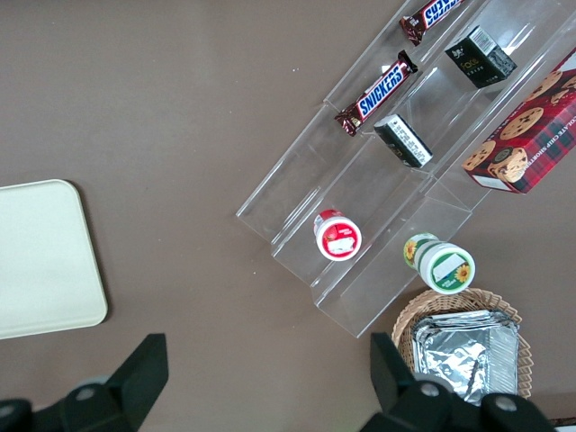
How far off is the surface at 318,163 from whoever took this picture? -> Approximately 585 millimeters.
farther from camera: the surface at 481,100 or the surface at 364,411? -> The more distant is the surface at 364,411.
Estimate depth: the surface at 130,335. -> Around 633 millimeters.
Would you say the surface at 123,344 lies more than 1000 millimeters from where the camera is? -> no
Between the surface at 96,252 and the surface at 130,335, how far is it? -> Straight line: 159 millimeters.
